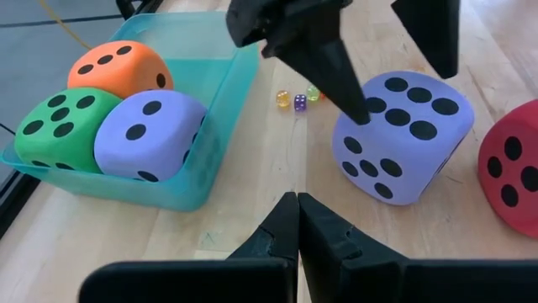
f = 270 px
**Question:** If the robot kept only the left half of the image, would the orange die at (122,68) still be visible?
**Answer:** yes

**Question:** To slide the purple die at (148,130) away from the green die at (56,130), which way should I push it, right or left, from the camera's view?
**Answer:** right

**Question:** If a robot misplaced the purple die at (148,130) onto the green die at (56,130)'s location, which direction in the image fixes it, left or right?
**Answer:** right

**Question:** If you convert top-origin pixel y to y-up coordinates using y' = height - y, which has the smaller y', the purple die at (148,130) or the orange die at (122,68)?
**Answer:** the purple die

